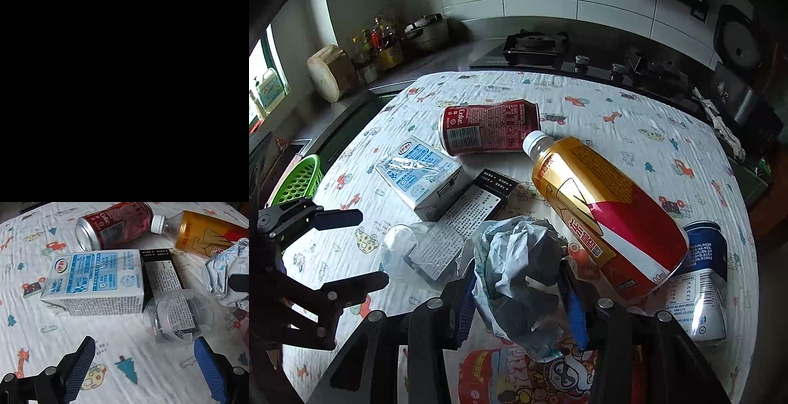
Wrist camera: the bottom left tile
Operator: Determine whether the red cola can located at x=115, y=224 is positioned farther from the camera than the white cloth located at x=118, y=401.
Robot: yep
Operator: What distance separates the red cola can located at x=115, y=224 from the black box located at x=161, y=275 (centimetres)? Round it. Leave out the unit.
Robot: 9
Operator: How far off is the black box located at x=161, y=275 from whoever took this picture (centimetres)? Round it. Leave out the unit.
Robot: 19
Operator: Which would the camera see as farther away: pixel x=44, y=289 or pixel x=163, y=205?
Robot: pixel x=163, y=205
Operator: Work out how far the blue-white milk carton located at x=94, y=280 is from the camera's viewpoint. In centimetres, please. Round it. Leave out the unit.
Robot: 16
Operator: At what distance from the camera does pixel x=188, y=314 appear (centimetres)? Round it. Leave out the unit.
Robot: 16
